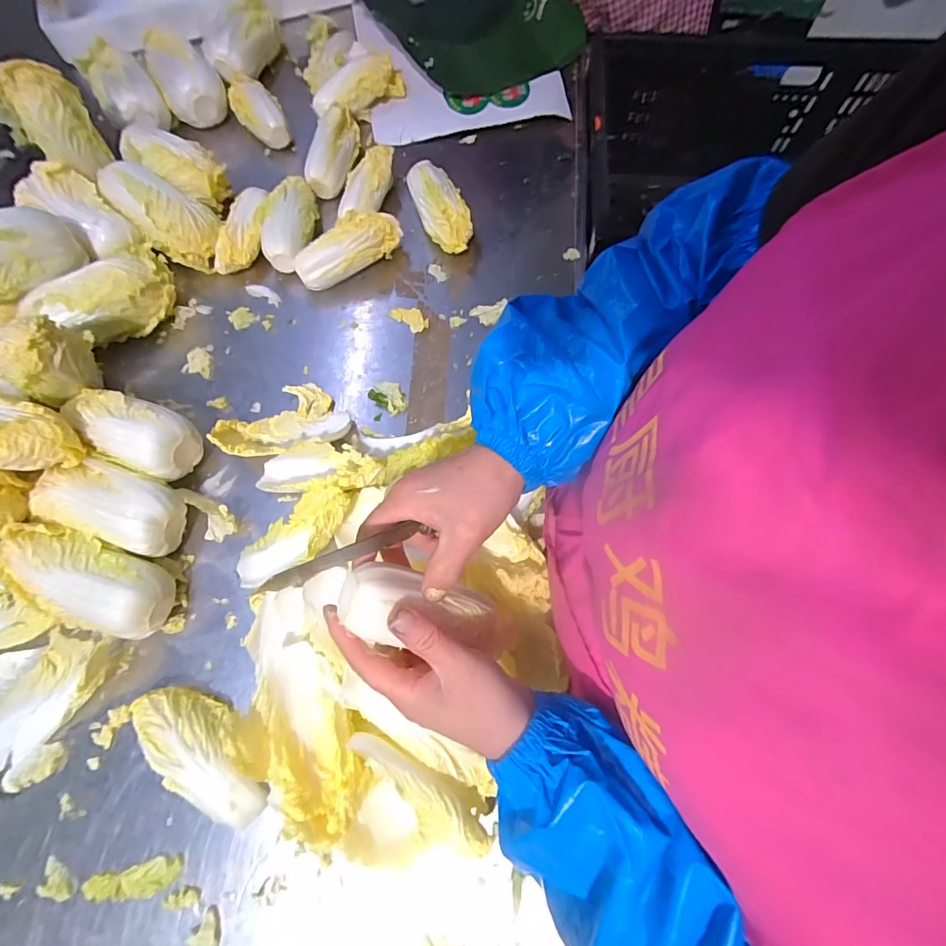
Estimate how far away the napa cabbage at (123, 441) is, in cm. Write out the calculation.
Endpoints: (61, 407), (202, 459)
Actual span ≈ 15.7 cm
Apparent span = √((202 - 61)² + (459 - 407)²) = 150 px
Focal length ≈ 460 px
Distance = focal length · actual span / apparent span = 460 · 15.7 / 150 = 48.1 cm
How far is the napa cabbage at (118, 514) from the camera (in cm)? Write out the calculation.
Endpoints: (38, 478), (185, 531)
Actual span ≈ 15.7 cm
Apparent span = √((185 - 38)² + (531 - 478)²) = 156 px
Distance = focal length · actual span / apparent span = 460 · 15.7 / 156 = 46.3 cm
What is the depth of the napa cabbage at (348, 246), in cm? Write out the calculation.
Endpoints: (297, 275), (395, 218)
Actual span ≈ 14.1 cm
Apparent span = √((395 - 297)² + (275 - 218)²) = 113 px
Distance = focal length · actual span / apparent span = 460 · 14.1 / 113 = 57.4 cm
